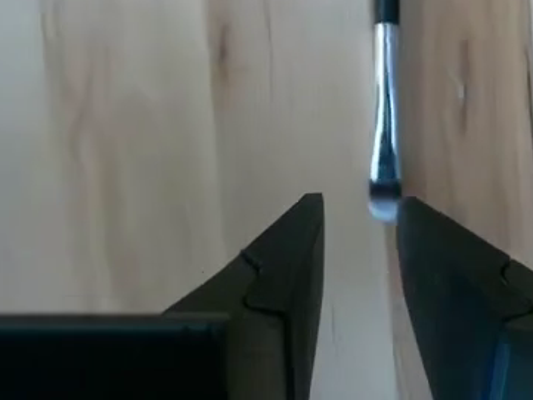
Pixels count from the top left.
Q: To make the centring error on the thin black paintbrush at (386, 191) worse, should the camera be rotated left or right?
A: left
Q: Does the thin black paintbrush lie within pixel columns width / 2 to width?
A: yes
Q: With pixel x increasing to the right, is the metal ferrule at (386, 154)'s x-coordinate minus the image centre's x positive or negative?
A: positive
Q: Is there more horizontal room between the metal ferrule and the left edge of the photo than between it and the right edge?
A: yes
